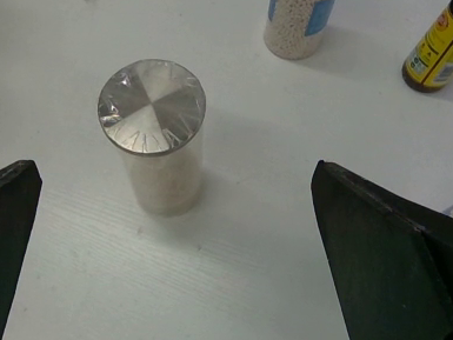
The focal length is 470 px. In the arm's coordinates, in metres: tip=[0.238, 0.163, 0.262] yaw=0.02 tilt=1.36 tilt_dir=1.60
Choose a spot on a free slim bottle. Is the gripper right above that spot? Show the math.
Free slim bottle: at (450, 35)
Going straight down, the gripper lands at: (193, 285)
Error right in the picture ≈ 0.221 m
Error up in the picture ≈ 0.183 m
Picture right, in the arm's axes = (cos(yaw), sin(yaw)) = (cos(0.02), sin(0.02)) = (1.000, 0.020)
Picture up, in the arm's axes = (-sin(yaw), cos(yaw)) = (-0.020, 1.000)
Move = error right × picture right + error up × picture up = 0.221 × (1.000, 0.020) + 0.183 × (-0.020, 1.000) = (0.217, 0.187) m
New position = tip + move = (0.238, 0.163) + (0.217, 0.187) = (0.455, 0.350) m
Distance to move = √(0.217² + 0.187²) = 0.286 m
Lined up (within 0.02 m)? 0.286 ≥ 0.02, so no
